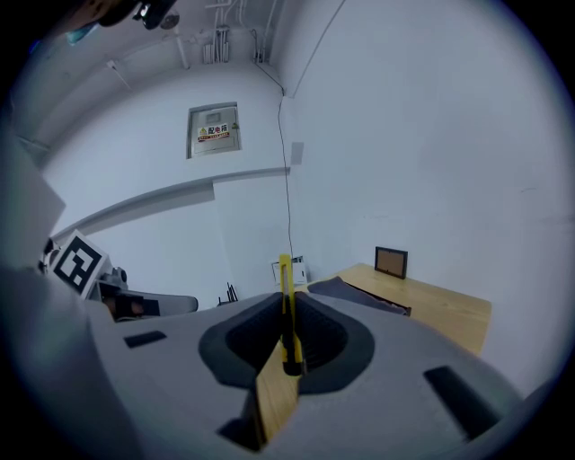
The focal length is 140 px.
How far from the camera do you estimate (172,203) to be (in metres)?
0.977

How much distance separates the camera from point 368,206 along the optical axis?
0.562 meters

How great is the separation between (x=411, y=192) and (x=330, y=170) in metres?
0.492

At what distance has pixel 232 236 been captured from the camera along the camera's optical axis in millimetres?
1045

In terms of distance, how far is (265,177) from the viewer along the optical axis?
1108 mm

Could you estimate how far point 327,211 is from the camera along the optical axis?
88.1 centimetres

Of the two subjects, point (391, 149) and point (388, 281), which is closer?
point (391, 149)

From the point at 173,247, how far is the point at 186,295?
46.1 centimetres

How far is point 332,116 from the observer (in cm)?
61.5

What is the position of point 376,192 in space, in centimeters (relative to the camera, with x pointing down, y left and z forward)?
(-14.0, -37.8, 50.7)

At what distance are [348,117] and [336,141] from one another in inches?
5.77

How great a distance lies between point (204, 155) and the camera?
92.5 cm

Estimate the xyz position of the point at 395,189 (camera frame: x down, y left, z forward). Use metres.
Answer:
(-0.138, -0.405, 0.421)

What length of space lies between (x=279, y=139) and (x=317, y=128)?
0.425 metres

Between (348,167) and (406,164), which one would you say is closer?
(406,164)

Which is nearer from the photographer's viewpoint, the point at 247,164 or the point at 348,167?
the point at 348,167

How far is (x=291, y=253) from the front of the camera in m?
1.183

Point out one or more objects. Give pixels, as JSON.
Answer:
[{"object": "yellow utility knife", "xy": [285, 306]}]
